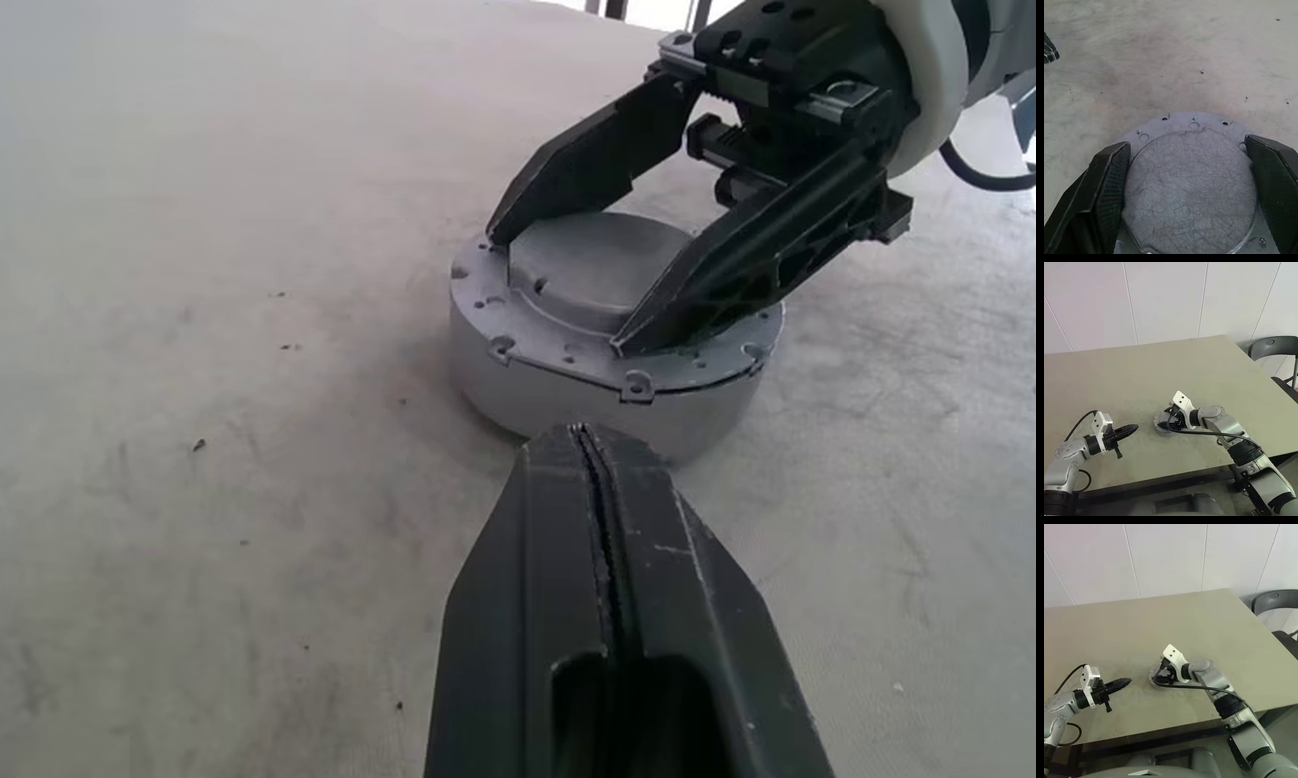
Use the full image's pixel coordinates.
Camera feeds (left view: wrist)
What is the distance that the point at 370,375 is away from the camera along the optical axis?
0.186m

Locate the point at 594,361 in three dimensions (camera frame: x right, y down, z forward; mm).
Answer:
(18, -6, 158)

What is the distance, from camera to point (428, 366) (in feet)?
0.626

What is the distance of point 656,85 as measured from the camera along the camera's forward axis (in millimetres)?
194

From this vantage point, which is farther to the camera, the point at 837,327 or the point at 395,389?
the point at 837,327

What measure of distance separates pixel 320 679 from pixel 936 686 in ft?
0.383

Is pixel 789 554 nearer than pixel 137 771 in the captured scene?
No

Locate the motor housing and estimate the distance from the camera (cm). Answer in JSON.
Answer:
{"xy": [552, 393], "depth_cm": 16.0}

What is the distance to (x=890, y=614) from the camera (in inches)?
5.54

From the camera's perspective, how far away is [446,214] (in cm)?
26.5

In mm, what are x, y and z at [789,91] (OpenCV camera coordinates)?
(65, -71, 159)

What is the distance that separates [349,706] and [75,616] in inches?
2.18

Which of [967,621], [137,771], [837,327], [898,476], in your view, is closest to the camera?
[137,771]

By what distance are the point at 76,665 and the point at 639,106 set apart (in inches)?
7.55

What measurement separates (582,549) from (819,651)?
0.092 meters

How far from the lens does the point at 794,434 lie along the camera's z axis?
0.597ft

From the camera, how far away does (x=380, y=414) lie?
175mm

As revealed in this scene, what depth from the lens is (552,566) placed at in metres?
0.065
